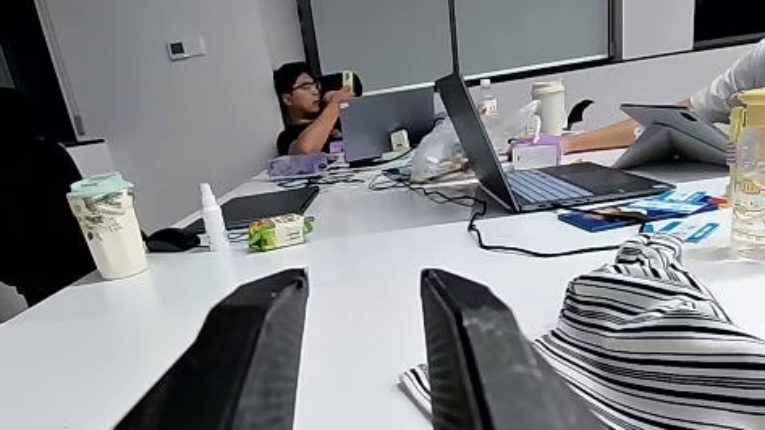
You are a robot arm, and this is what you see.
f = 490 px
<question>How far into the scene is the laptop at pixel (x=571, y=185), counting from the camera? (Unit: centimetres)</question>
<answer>Maybe 85.7 centimetres.</answer>
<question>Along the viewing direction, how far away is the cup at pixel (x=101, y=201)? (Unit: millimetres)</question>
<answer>The cup at pixel (x=101, y=201) sits about 671 millimetres away.</answer>
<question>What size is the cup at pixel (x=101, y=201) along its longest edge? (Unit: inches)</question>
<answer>5.7 inches.</answer>
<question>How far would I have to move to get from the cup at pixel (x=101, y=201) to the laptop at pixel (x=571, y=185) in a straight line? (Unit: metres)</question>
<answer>Estimated: 0.743 metres.</answer>
